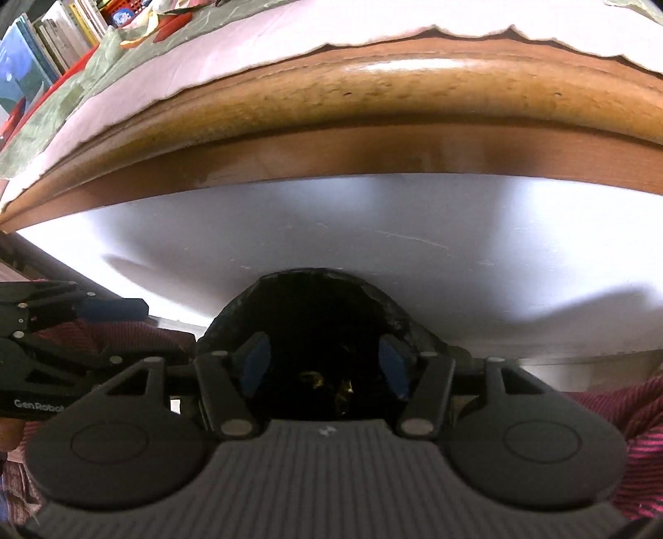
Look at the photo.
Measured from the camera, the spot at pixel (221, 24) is 133 mm away.
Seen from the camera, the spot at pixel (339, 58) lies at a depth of 82 mm.
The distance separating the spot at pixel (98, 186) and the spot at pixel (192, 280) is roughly 247 mm.
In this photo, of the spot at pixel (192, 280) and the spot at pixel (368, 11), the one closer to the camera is the spot at pixel (368, 11).
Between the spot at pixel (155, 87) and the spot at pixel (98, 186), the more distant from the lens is the spot at pixel (98, 186).
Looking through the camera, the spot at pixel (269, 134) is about 127 mm away.
